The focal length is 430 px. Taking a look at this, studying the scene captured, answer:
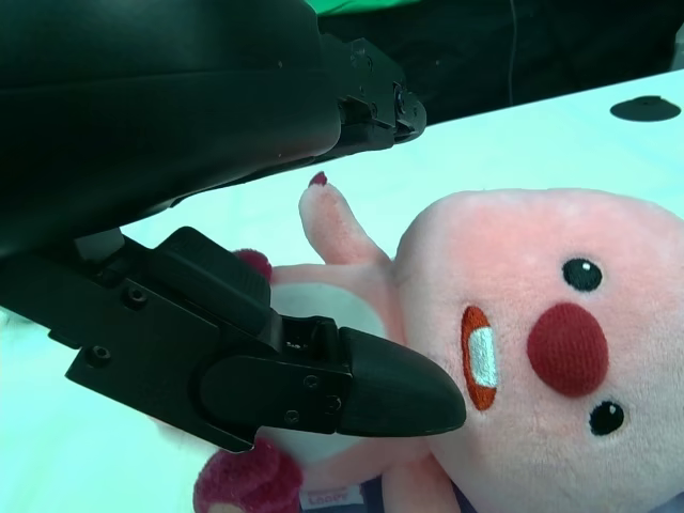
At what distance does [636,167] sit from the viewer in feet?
1.13

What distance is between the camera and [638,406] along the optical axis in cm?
11.3

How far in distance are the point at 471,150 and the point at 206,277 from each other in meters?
0.38

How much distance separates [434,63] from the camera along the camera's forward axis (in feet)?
2.28

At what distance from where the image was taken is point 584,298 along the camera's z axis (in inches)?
4.74

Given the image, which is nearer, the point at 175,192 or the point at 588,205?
the point at 175,192

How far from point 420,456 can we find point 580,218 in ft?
0.31

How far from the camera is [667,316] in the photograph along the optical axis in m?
0.12

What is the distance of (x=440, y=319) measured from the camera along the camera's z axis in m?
0.13

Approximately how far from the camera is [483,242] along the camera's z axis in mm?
134

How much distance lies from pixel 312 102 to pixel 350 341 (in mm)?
52

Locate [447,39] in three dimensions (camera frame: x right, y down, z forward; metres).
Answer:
(0.160, -0.350, 0.676)

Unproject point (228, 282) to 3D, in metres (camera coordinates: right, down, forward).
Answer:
(-0.025, 0.005, 0.087)

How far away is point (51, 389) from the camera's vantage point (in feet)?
0.85

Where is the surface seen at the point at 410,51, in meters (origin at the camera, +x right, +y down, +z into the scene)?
(0.103, -0.335, 0.688)

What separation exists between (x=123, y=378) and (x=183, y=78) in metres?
0.06

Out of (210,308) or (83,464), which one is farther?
(83,464)

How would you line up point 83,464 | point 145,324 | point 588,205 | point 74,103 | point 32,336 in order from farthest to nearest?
point 32,336, point 83,464, point 588,205, point 145,324, point 74,103

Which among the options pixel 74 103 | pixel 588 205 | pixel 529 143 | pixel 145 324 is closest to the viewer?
pixel 74 103

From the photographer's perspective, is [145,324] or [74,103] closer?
[74,103]

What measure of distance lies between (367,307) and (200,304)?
0.07 metres

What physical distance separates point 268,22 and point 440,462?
132 mm

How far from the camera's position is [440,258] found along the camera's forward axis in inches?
5.34
